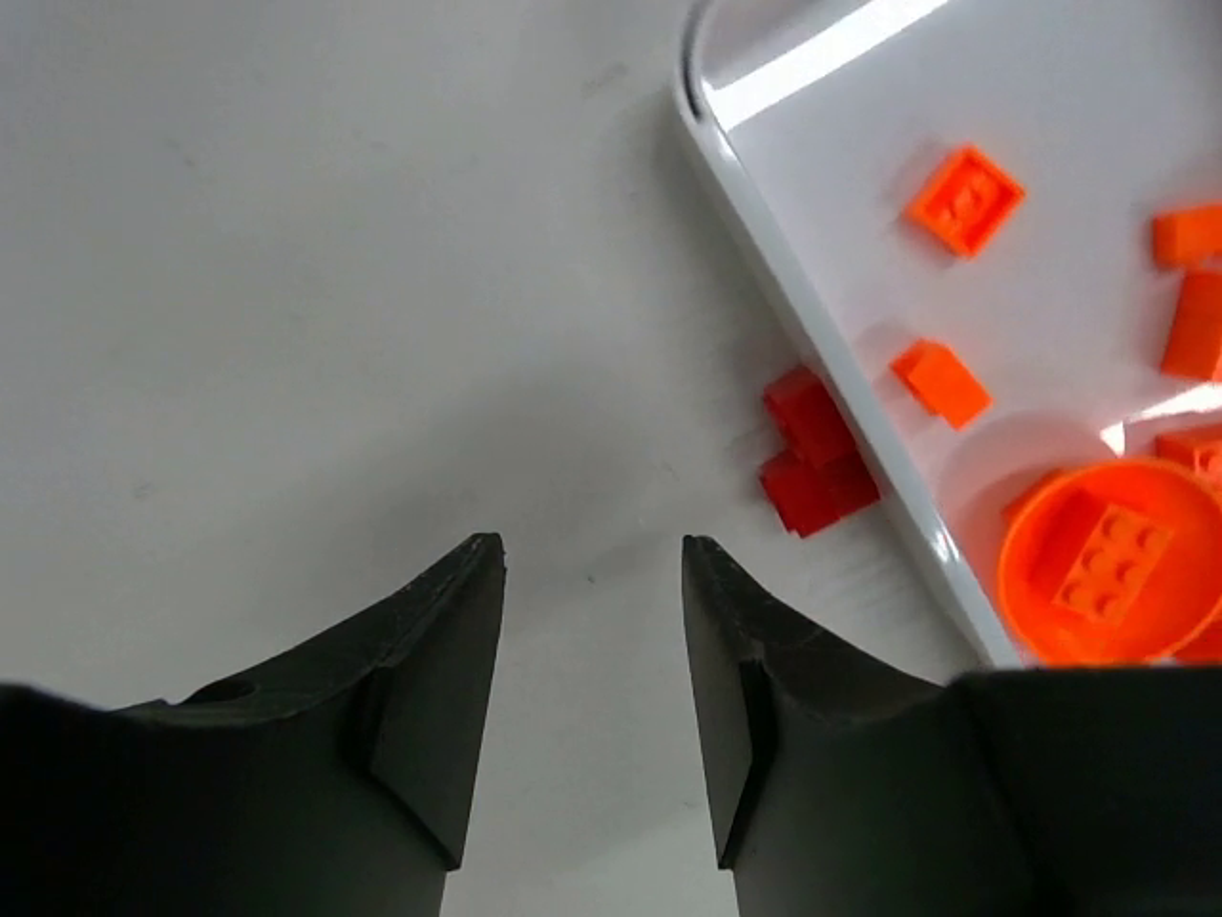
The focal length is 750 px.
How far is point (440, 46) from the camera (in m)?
0.16
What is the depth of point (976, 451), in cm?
16.8
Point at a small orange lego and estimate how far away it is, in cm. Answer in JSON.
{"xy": [969, 195], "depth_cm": 15.0}
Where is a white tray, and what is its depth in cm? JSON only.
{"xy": [825, 106], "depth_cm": 15.3}
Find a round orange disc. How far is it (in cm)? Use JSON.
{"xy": [1177, 602], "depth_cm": 15.6}
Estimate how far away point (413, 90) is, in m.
0.16
